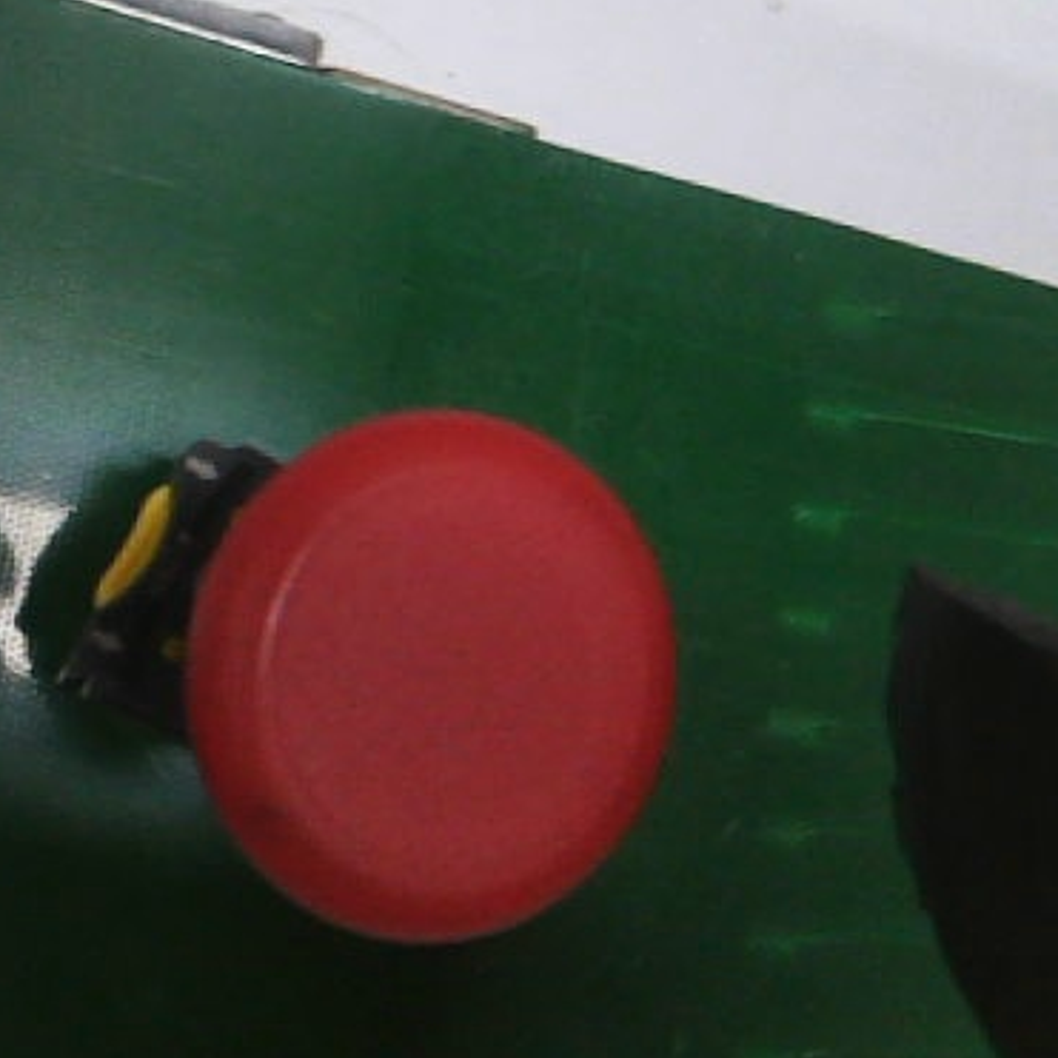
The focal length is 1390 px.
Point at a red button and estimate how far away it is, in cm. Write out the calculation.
Location: (432, 671)
Opposite edges: (429, 412), (429, 942)
Size in the image = 942 - 412 = 530 px
True size ≈ 4.1 cm
Depth = focal length · true size / size in the image = 1390 · 4.1 / 530 = 10.8 cm
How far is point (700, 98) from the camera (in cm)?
28.7
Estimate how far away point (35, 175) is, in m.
0.171
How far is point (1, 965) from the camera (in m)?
0.159
